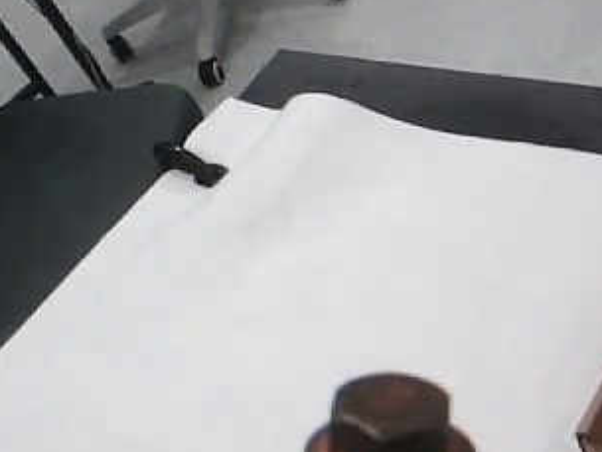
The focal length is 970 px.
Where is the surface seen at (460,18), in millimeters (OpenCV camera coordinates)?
(343, -443, 2069)

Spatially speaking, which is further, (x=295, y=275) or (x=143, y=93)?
(x=143, y=93)

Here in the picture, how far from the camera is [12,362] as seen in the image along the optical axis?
0.682 m

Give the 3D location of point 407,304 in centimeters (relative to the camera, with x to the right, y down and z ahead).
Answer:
(6.4, 4.7, 57.3)

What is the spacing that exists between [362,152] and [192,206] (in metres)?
0.134

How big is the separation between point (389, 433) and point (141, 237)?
24.85 inches

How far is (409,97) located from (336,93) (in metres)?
0.066

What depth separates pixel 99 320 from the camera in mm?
677

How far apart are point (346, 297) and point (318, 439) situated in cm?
48.4

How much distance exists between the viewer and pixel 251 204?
69.1cm

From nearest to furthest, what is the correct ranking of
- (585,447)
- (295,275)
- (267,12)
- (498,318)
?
1. (585,447)
2. (498,318)
3. (295,275)
4. (267,12)

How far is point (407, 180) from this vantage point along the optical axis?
2.133 feet

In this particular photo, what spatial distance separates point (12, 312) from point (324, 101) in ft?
2.132

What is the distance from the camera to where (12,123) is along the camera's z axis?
5.119 ft

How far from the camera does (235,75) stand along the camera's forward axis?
7.436 ft

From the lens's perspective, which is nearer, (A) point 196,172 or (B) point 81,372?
(B) point 81,372

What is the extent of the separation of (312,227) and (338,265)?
0.150 feet

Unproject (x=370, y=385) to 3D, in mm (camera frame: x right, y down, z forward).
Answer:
(8, 19, 113)

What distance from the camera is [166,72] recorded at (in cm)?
239.5

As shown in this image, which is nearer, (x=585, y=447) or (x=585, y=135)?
(x=585, y=447)

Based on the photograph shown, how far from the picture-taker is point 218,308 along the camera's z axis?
0.637 meters

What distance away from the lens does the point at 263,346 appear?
1.958 feet

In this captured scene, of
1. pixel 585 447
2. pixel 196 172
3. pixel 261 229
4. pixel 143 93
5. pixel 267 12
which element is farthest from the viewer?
pixel 267 12
